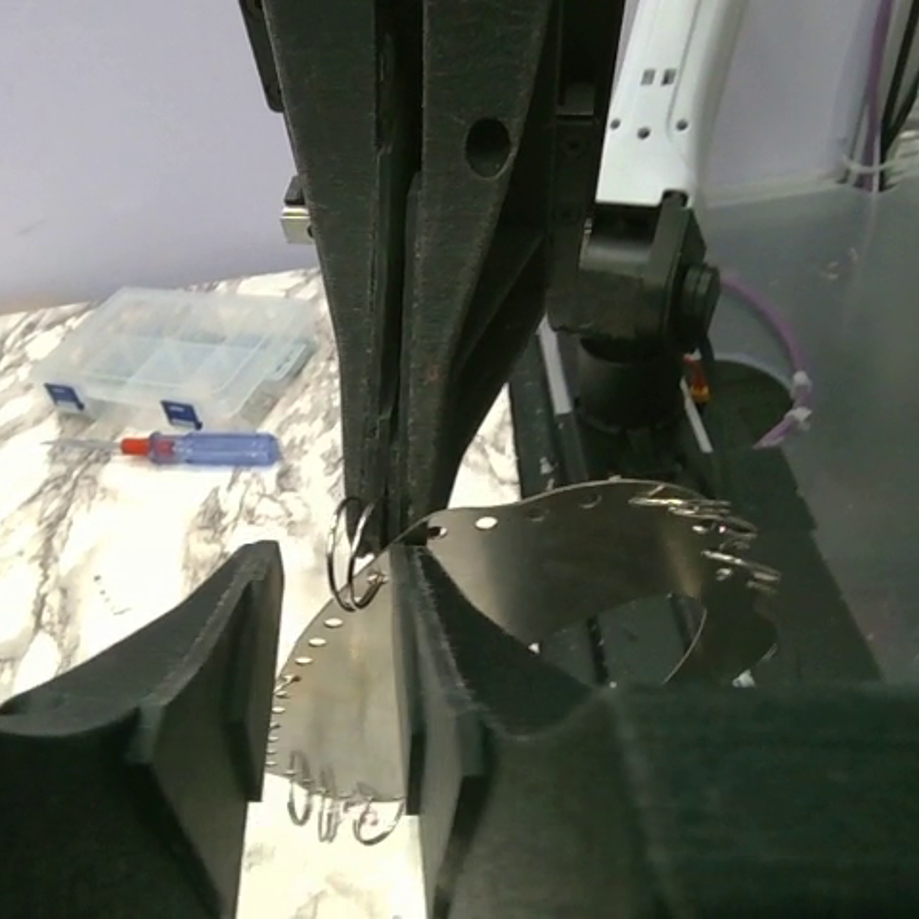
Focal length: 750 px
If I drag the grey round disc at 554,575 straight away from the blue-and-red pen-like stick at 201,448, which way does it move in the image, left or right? right
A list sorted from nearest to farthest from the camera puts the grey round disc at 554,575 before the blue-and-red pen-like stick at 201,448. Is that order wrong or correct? correct
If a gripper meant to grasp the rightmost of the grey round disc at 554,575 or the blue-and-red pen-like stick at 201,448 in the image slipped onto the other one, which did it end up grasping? the blue-and-red pen-like stick
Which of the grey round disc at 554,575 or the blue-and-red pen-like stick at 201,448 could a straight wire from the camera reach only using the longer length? the blue-and-red pen-like stick
